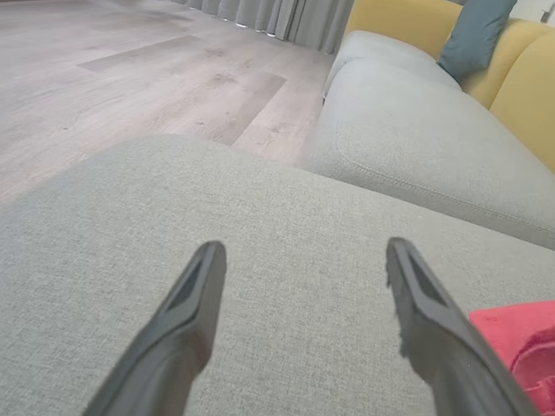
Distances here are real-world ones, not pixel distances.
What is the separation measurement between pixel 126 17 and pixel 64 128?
1.769 m

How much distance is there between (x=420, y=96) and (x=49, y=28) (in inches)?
71.33

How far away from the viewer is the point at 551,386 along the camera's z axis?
21.4cm

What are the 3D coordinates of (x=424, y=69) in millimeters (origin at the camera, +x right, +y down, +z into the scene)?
(631, -594, 1731)

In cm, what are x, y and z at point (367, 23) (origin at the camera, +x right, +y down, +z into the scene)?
(60.6, -124.2, 274.3)

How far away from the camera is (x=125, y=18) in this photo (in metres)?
2.602

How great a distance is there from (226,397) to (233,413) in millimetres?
10

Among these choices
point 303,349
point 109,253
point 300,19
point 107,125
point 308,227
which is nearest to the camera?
point 303,349

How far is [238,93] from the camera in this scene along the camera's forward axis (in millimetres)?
1971

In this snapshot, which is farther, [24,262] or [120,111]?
[120,111]

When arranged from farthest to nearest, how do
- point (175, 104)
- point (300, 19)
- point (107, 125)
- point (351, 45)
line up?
point (300, 19) > point (351, 45) > point (175, 104) > point (107, 125)

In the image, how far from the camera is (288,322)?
27.3 cm

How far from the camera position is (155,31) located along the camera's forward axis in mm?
2566

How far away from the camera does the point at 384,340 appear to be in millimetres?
277

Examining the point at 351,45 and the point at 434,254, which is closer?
the point at 434,254

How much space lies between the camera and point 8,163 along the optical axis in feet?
3.296

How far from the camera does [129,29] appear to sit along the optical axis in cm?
241.8

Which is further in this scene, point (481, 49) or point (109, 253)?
point (481, 49)

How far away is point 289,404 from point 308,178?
311 mm

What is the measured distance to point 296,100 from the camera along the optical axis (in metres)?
2.127

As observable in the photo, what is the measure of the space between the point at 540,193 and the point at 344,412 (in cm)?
68.2

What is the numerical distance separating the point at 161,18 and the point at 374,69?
2.131 m

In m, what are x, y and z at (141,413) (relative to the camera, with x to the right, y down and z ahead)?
(-0.020, 0.031, 0.061)
